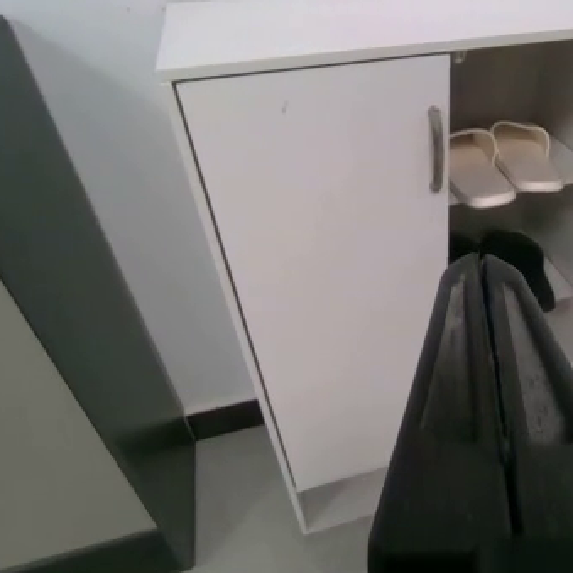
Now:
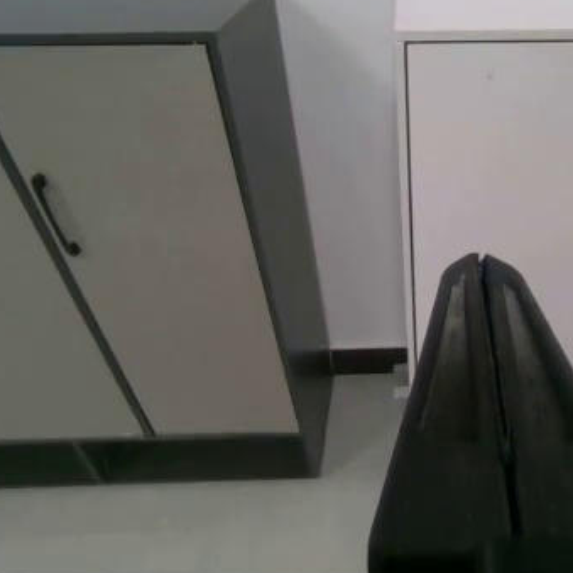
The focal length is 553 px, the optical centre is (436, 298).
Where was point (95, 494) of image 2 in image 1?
out of view
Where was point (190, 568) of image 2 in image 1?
out of view
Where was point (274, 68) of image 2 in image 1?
[35, 118]
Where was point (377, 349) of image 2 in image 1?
[240, 402]
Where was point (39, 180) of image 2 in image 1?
out of view
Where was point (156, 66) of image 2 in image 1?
out of view
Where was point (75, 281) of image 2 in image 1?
out of view
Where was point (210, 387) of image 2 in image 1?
[29, 503]
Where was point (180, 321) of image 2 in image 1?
out of view
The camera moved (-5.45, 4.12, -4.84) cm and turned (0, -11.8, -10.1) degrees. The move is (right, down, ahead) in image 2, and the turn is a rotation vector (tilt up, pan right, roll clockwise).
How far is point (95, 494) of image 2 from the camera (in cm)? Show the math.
Same point in image 1: out of view, so can't triangulate
Depth ≈ 92.7 cm
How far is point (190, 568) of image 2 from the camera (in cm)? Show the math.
Same point in image 1: out of view, so can't triangulate
Depth ≈ 83.5 cm
